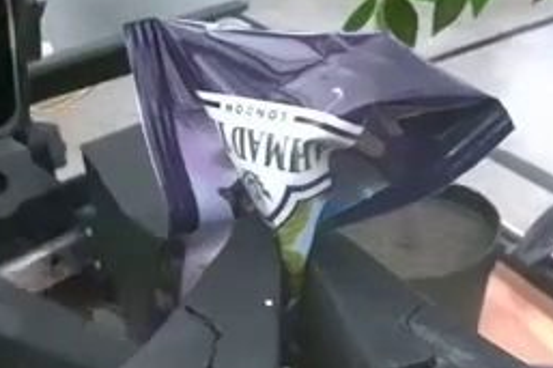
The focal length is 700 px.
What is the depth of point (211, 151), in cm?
10.7
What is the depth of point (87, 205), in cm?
19.0
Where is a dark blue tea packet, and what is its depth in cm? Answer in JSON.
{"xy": [313, 128], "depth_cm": 9.8}
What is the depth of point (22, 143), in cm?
19.1
